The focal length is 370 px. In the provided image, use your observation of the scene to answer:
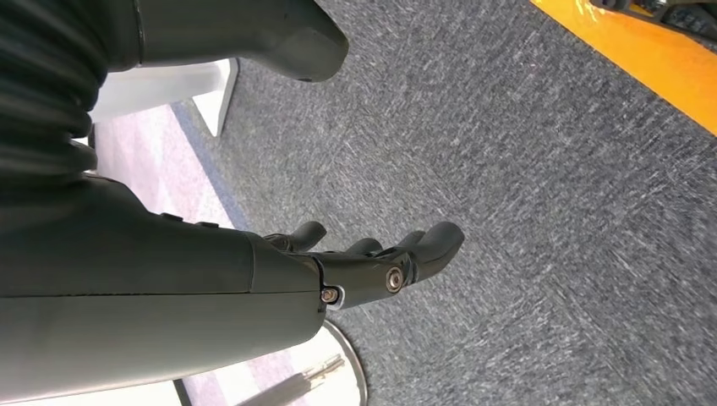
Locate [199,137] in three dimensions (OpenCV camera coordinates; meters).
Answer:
(-0.587, -0.262, 1.347)

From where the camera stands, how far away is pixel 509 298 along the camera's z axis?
0.578 metres

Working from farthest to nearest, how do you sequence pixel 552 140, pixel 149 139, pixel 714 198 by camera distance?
pixel 149 139, pixel 552 140, pixel 714 198

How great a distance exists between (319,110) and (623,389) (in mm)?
731

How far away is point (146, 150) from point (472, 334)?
1774mm

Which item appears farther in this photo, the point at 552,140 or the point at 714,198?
the point at 552,140

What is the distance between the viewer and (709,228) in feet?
1.294

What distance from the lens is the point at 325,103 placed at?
80.9cm

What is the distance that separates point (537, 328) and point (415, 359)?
284 mm

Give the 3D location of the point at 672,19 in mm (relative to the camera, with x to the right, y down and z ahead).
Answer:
(321, -193, 368)

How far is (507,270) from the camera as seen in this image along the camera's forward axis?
0.573 metres

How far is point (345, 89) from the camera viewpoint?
75.7cm

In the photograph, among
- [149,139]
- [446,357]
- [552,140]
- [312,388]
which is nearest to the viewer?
[552,140]

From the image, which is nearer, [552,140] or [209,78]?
[552,140]

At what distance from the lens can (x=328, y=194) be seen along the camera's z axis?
0.862 metres

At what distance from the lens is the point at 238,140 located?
1130mm

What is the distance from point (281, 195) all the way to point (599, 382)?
0.797 m

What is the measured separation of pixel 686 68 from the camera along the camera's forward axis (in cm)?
37.7

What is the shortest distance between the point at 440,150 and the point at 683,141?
0.313 meters

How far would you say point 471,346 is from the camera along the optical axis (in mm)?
648

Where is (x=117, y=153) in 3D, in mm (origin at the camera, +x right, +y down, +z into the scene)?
(-1504, -341, 2261)

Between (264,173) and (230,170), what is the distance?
0.221 metres

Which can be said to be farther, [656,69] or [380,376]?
[380,376]
